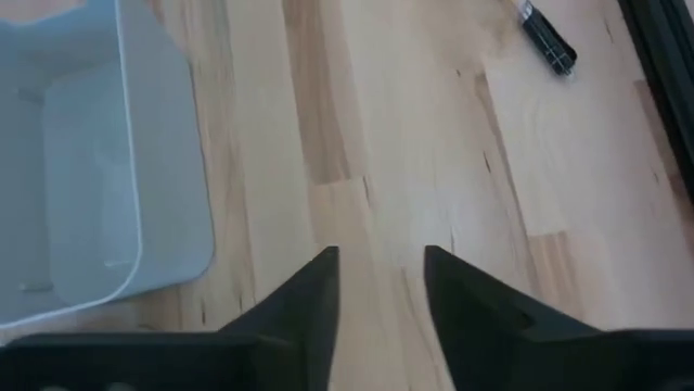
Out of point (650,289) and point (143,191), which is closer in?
point (143,191)
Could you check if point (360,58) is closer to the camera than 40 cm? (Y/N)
Y
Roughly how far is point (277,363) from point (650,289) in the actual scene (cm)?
24.4 cm
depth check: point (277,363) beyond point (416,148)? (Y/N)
N
